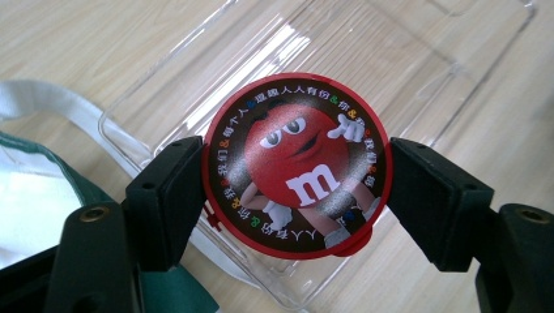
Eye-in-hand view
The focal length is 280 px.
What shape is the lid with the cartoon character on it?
Round
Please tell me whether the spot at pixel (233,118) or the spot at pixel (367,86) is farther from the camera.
spot at pixel (367,86)
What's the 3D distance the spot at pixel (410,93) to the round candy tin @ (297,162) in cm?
21.6
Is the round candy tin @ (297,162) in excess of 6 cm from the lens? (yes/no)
Yes
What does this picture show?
A black two-fingered gripper holds a container decorated with a red M&M's character above a clear plastic tray on a light wooden surface.
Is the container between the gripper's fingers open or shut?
Shut
